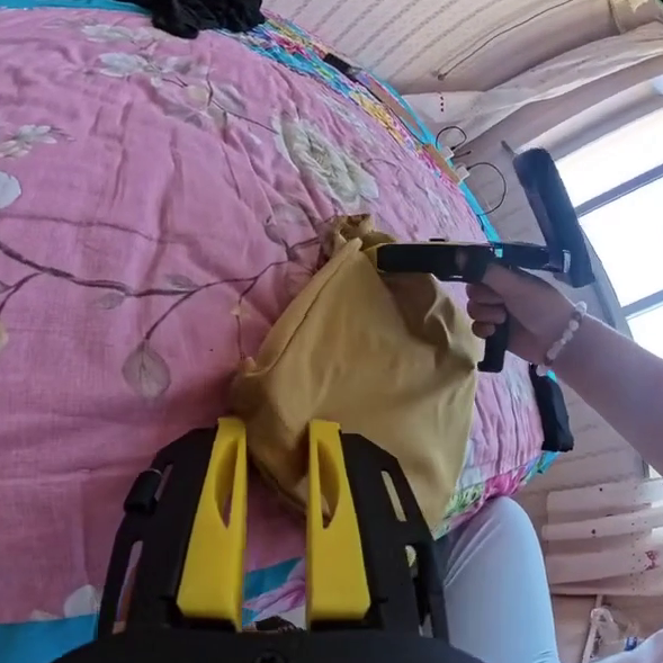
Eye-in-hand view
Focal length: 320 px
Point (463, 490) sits 38.1 centimetres from the camera.
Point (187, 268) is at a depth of 21.3 centimetres.
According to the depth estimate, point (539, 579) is 34.8 centimetres from the camera.
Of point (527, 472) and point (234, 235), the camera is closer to point (234, 235).
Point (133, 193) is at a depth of 20.9 centimetres.
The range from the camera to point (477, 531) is 45.1 centimetres.
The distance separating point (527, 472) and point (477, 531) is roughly 29.0 centimetres.
